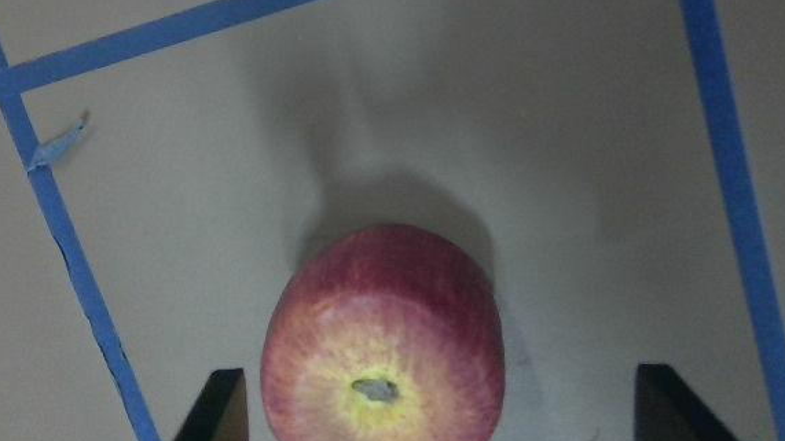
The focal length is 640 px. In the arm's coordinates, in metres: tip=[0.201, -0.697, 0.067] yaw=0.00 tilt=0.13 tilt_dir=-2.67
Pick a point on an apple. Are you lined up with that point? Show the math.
Apple: pixel (385, 370)
Going straight down, the gripper lands at: (439, 355)
Offset right in the picture: about -0.014 m
Offset up in the picture: about -0.005 m
Picture right, in the arm's axes = (cos(yaw), sin(yaw)) = (cos(0.00), sin(0.00)) = (1.000, 0.000)
Picture up, in the arm's axes = (-sin(yaw), cos(yaw)) = (0.000, 1.000)
Move = offset right * picture right + offset up * picture up = -0.014 * (1.000, 0.000) + (-0.005) * (0.000, 1.000) = (-0.014, -0.005) m
Target = tip + move = (0.201, -0.697) + (-0.014, -0.005) = (0.187, -0.702) m
Length of the move = sqrt((-0.014)^2 + (-0.005)^2) = 0.015 m
Lined up (within 0.02 m)? 0.015 < 0.02, so yes
